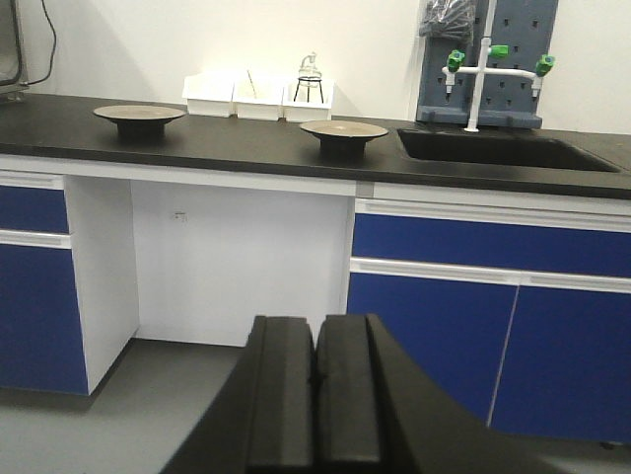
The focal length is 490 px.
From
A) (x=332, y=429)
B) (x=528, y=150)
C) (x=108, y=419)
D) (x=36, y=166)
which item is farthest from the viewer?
(x=528, y=150)

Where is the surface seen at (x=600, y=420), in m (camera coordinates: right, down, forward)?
(0.734, 0.510, 1.261)

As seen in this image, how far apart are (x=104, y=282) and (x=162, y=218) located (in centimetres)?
26.9

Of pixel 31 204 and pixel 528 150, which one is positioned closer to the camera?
pixel 31 204

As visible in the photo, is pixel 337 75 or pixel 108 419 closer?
pixel 108 419

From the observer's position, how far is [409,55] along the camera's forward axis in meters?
1.685

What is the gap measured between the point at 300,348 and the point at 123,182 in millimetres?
1477

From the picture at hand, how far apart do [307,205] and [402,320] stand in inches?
19.04

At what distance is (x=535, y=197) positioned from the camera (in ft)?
3.485

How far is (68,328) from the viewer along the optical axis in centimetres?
126.7

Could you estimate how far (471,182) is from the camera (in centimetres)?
104.7

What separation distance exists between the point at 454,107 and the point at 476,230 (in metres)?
0.743

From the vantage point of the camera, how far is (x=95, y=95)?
1798 millimetres

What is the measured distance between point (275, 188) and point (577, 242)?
0.689 m

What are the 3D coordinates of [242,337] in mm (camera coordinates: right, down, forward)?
(-250, 396, 1674)

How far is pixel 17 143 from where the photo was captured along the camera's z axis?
109.0 centimetres

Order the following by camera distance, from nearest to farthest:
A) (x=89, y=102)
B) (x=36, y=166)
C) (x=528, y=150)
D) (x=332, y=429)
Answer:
1. (x=332, y=429)
2. (x=36, y=166)
3. (x=528, y=150)
4. (x=89, y=102)

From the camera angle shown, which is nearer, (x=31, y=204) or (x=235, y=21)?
(x=31, y=204)

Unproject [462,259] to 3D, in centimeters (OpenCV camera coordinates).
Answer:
(34.3, 8.7, 113.4)

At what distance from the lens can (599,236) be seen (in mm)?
1097

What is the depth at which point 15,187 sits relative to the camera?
3.733 ft

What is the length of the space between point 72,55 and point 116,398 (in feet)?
3.900

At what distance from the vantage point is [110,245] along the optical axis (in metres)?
1.399
